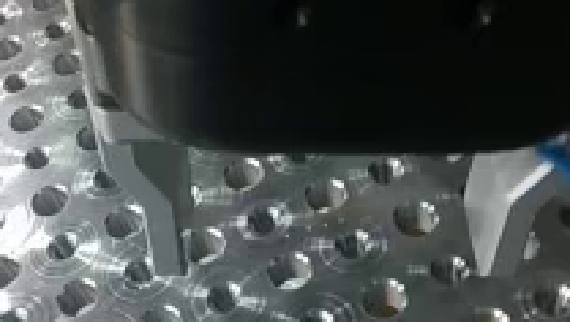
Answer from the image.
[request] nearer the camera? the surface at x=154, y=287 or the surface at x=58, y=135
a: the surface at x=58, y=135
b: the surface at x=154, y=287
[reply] b
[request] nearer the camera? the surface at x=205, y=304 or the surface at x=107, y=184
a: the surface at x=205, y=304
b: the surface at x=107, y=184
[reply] a
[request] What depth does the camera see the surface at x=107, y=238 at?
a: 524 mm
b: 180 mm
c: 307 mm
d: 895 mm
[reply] b
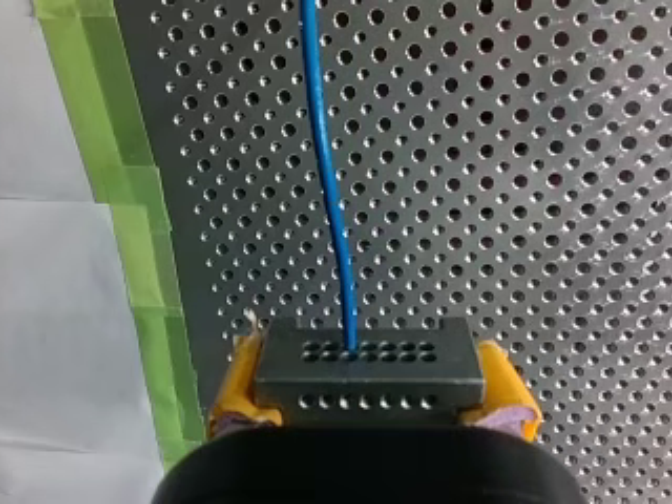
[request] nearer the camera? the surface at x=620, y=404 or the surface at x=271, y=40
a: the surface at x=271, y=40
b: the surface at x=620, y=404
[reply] a
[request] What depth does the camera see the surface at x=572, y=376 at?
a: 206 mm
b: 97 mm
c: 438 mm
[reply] c
